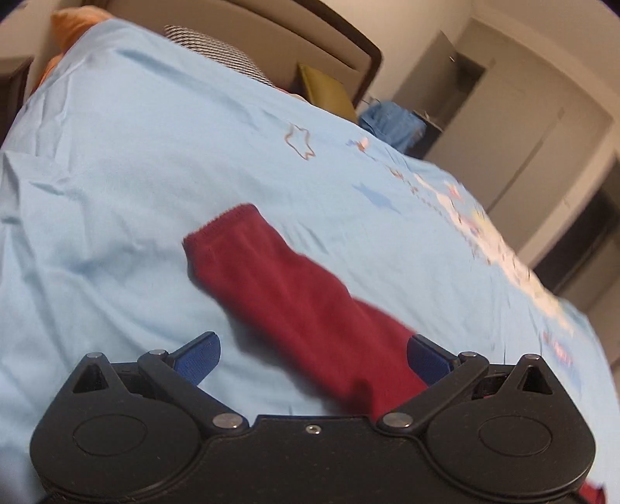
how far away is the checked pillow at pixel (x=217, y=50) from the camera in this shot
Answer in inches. 32.1 inches.
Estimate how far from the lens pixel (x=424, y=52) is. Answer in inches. 82.1 inches.
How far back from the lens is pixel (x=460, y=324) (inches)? 13.5 inches.
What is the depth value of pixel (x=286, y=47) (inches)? 46.5 inches.
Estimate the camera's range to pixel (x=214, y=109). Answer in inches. 12.0 inches.
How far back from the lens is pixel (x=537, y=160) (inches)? 79.7 inches.
